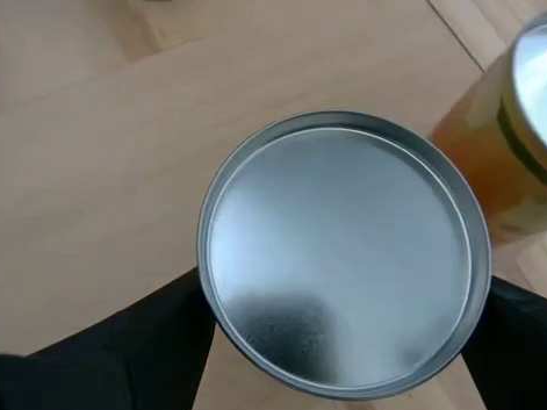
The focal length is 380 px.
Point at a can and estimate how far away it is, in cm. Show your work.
Position in the image: (344, 244)
Opposite edges: (198, 255), (489, 255)
Size in the image = 489 - 198 = 291 px
Physical size ≈ 6.4 cm
Distance from the camera = focal length * physical size / size in the image = 380 * 6.4 / 291 = 8.4 cm
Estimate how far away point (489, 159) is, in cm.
12.7
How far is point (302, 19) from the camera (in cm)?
22.9
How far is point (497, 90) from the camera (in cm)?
12.0
